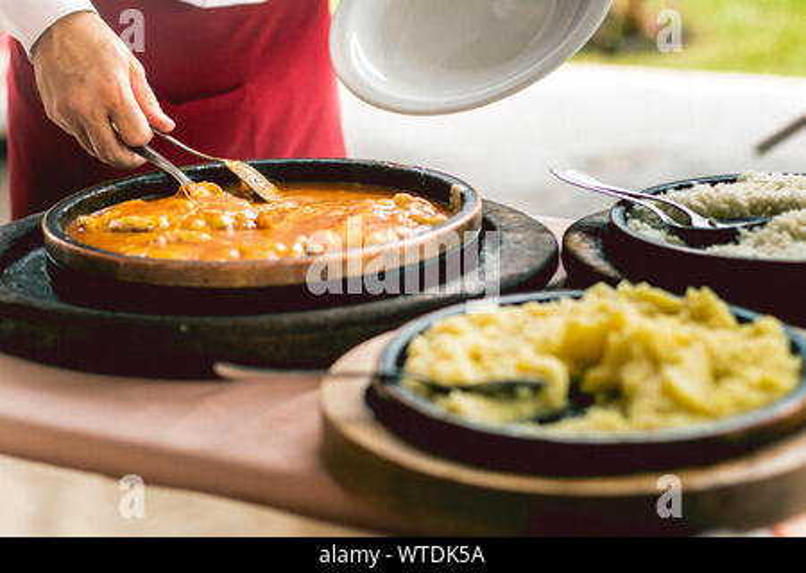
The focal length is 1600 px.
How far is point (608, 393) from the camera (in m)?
0.975
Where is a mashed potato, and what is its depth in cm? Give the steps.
Location: (609, 359)
Edges: (405, 362), (799, 359)
Size in the image = sqrt((799 - 405)^2 + (362 - 359)^2) = 394 px
Real size: about 23.9 cm
Distance from the camera = focal length * real size / size in the image = 1600 * 23.9 / 394 = 97.1 cm
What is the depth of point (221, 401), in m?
1.066
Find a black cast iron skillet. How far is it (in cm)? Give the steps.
Location: (276, 267)
Edges: (47, 242), (480, 210)
Size in the image = sqrt((480 - 47)^2 + (242 - 210)^2) = 434 px
Real size: about 32.1 cm
Distance from the camera = focal length * real size / size in the image = 1600 * 32.1 / 434 = 118.3 cm
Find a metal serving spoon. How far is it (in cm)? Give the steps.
Location: (387, 376)
Edges: (215, 369), (545, 384)
Size in the image = sqrt((545 - 215)^2 + (384 - 369)^2) = 330 px
Real size: about 20.0 cm
Distance from the camera = focal length * real size / size in the image = 1600 * 20.0 / 330 = 97.0 cm
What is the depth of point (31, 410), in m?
1.063
